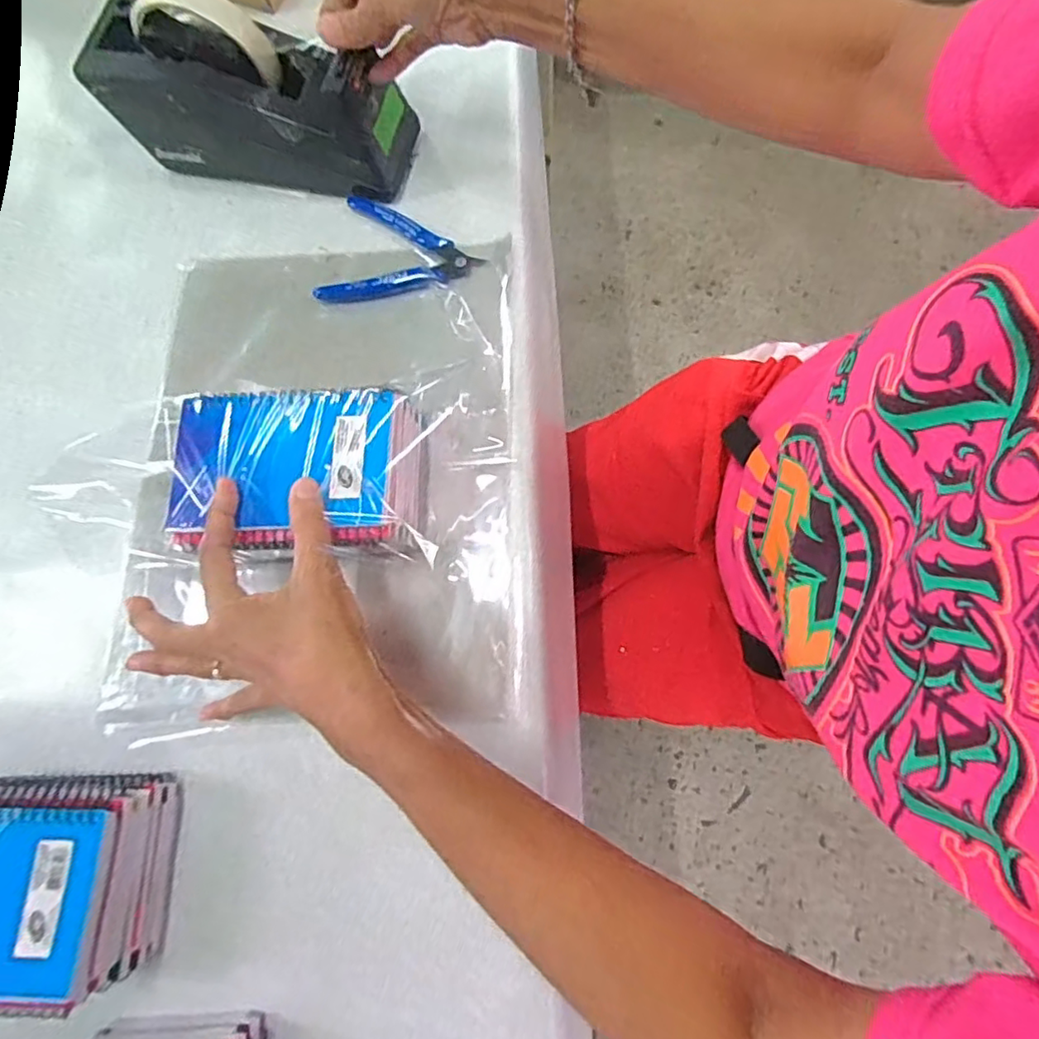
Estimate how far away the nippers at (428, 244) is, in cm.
44.8
